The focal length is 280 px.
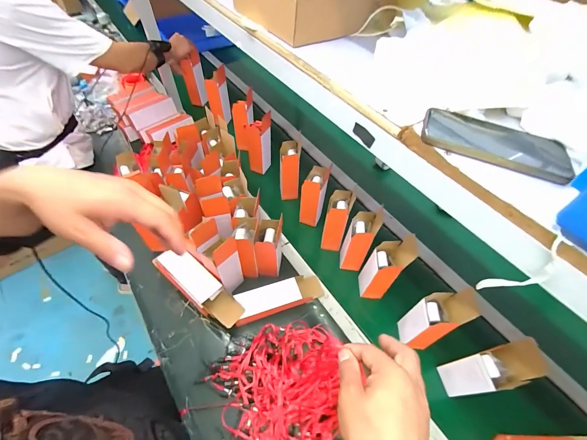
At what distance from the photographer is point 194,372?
2.118ft

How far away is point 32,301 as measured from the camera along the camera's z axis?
1.457 m

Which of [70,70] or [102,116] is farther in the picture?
[102,116]

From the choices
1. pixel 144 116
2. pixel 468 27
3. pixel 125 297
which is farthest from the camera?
pixel 125 297

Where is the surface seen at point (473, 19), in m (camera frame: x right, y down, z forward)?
(0.250, -0.279, 0.390)

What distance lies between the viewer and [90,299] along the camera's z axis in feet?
4.749

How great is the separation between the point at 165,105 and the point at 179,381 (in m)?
0.967

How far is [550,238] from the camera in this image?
258 millimetres

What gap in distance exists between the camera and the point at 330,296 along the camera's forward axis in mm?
776

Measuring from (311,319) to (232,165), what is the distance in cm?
46.8

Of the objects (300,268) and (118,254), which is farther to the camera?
(300,268)

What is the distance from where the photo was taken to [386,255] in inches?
26.34

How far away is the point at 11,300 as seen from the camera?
4.665ft

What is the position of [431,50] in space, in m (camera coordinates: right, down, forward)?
(0.216, -0.266, 0.442)

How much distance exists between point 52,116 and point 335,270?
3.163ft

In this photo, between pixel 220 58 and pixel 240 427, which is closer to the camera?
pixel 240 427

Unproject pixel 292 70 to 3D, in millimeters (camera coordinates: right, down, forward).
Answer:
(-1, -249, 467)

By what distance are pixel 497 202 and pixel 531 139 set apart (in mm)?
132

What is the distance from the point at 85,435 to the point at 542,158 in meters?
0.596

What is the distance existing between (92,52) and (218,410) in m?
0.961

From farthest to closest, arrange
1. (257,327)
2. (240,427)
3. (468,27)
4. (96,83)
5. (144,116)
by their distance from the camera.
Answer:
(96,83)
(144,116)
(257,327)
(240,427)
(468,27)

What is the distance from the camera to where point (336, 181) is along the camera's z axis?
1.008 m

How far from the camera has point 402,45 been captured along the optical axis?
438 millimetres
